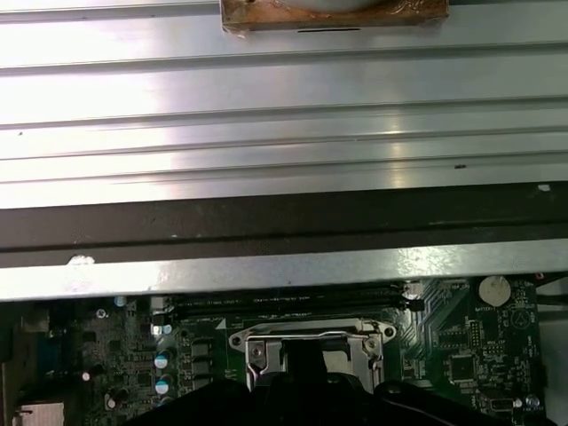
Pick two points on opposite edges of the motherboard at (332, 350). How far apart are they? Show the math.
Real span ≈ 30.3 cm
Edges: (42, 352), (540, 350)
Apparent span = √((540 − 42)² + (352 − 350)²) = 498 px
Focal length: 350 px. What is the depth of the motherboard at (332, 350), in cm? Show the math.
Depth = focal length × real span ÷ apparent span = 350 × 30.3 ÷ 498 = 21.3 cm
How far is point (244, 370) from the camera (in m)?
0.214
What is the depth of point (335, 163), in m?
0.257
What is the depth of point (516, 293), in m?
0.220
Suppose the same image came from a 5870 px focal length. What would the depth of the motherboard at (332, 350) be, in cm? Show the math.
Depth = focal length × real span ÷ apparent span = 5870 × 30.3 ÷ 498 = 357.2 cm
